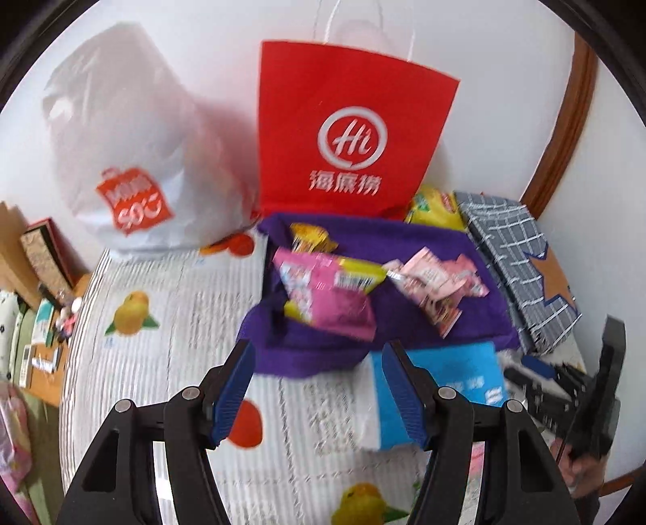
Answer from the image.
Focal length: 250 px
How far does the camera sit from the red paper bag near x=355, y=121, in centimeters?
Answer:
24.4
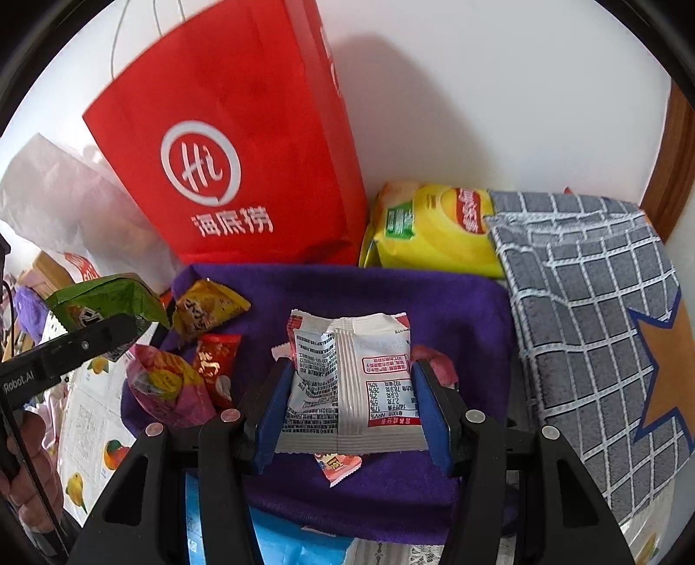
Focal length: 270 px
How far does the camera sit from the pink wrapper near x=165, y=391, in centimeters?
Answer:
15.6
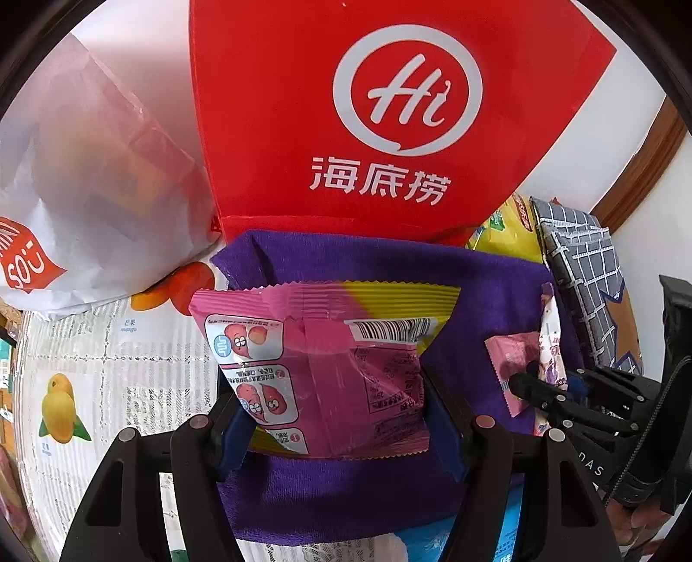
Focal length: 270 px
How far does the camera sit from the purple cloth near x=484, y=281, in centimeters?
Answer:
24.0
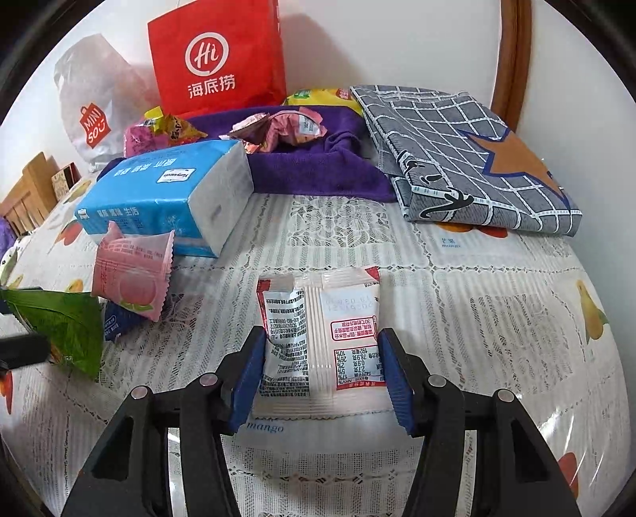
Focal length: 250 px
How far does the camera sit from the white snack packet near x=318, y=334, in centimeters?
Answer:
10.9
